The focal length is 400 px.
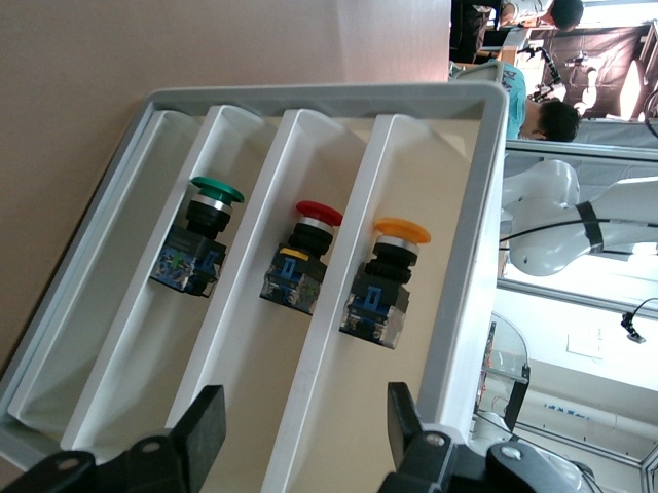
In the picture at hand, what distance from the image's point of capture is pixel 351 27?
2.071 ft

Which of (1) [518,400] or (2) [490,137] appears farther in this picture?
(1) [518,400]

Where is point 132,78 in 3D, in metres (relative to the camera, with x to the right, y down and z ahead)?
(-0.162, -0.140, 0.320)

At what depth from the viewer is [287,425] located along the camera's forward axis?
194 mm

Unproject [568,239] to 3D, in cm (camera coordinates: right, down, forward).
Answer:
(39.7, -1.9, 66.6)

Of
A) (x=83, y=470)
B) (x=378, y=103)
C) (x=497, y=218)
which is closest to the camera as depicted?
(x=83, y=470)

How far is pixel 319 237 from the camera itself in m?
0.28

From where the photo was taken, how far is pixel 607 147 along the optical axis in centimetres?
122.9

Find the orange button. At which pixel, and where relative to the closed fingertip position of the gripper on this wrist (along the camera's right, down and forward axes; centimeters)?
(386, 282), offset (4.3, -4.3, 7.5)

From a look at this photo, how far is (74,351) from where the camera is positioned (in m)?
0.29

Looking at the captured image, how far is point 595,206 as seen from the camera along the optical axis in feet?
2.12

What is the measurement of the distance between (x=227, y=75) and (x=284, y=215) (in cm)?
22.4

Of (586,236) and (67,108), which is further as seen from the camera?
(586,236)

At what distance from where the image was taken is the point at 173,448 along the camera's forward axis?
4.37 inches

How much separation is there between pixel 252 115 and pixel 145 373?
0.655 feet

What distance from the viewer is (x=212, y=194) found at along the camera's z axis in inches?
10.60
